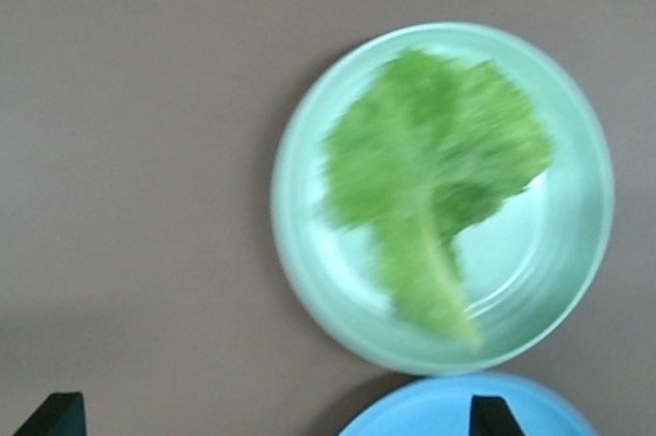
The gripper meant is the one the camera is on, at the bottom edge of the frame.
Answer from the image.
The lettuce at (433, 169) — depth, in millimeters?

I'd say 369 mm.

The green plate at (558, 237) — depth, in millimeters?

I'd say 399 mm.

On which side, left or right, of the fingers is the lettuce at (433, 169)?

It's right for the lettuce at (433, 169).

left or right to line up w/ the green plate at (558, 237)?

right

